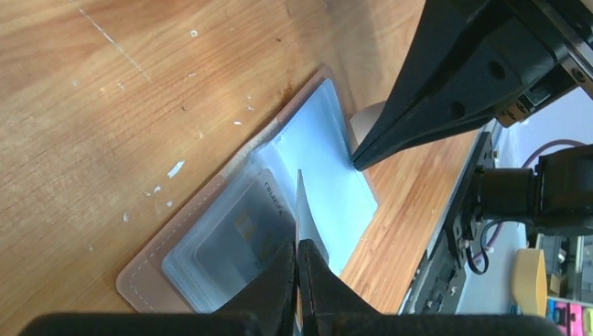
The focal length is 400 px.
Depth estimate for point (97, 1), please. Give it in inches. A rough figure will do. about 5 in
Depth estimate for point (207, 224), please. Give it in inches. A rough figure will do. about 6 in
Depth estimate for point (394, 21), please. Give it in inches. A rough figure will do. about 12 in
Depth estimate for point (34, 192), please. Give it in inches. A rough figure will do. about 4 in
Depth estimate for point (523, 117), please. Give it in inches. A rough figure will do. about 7 in
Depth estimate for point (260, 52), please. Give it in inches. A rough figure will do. about 7 in
